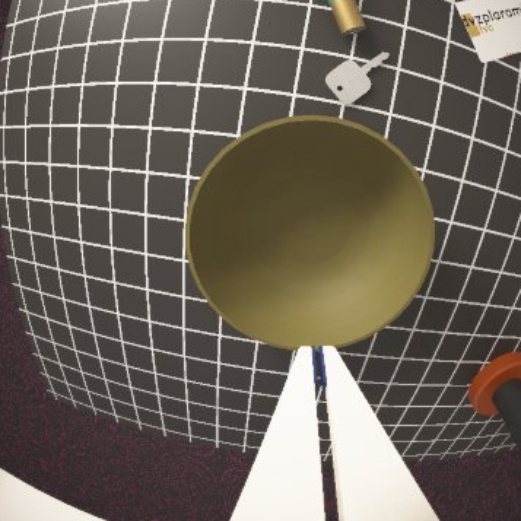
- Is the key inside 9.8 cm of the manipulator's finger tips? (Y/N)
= N
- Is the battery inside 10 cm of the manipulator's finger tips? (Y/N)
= N
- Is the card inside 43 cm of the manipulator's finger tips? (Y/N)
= Y
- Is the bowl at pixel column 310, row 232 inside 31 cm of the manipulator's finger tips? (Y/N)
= Y
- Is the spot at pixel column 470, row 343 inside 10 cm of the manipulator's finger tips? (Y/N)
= N
